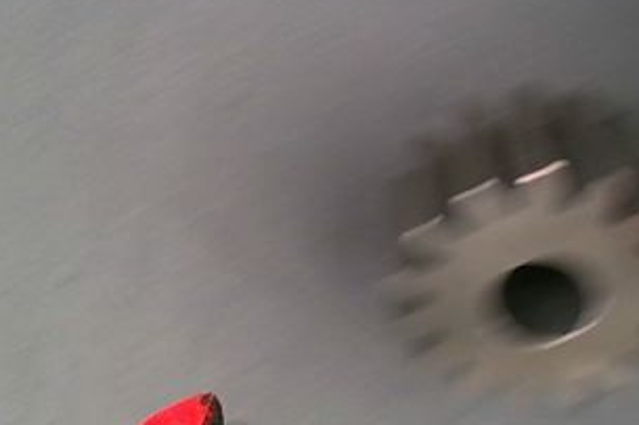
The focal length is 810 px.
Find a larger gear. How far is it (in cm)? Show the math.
Position in the image: (541, 281)
Opposite edges: (435, 138), (630, 371)
Size in pixels = √((630 - 435)² + (371 - 138)²) = 304 px
Actual size ≈ 4.6 cm
Depth = focal length × actual size / size in pixels = 810 × 4.6 / 304 = 12.3 cm
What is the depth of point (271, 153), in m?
0.130
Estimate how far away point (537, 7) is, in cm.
11.6
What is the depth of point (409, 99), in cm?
12.4
